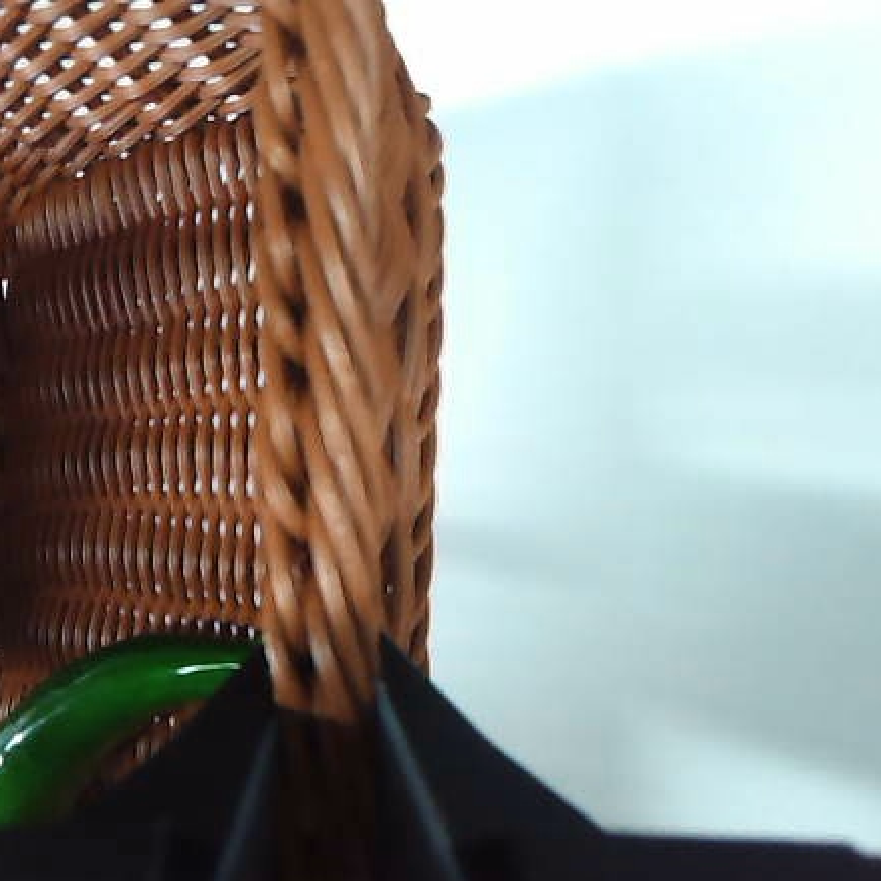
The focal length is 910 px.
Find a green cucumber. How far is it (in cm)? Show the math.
Pixel: (79, 728)
Opposite edges: (50, 678), (110, 754)
Apparent span = sqrt((110 - 50)**2 + (754 - 678)**2) = 97 px
True span ~ 2.0 cm
Distance = focal length * true span / apparent span = 910 * 2.0 / 97 = 18.8 cm
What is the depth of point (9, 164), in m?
0.24
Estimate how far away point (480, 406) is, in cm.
29.4
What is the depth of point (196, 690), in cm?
18.6
